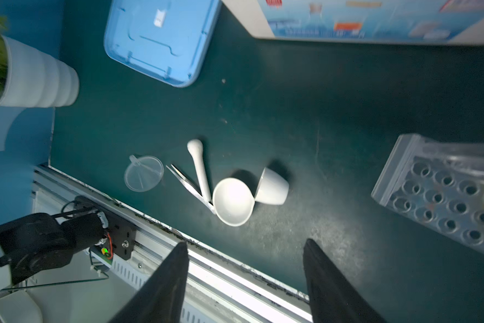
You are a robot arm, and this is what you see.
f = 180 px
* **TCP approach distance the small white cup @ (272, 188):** 12.8 centimeters.
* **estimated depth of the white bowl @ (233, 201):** 28.3 centimeters.
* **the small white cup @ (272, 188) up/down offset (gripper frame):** Down 6.8 centimeters.
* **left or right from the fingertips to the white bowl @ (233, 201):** Left.
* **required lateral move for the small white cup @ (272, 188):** Right.
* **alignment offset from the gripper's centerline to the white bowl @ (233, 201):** Left 1.0 centimeters / down 11.2 centimeters.
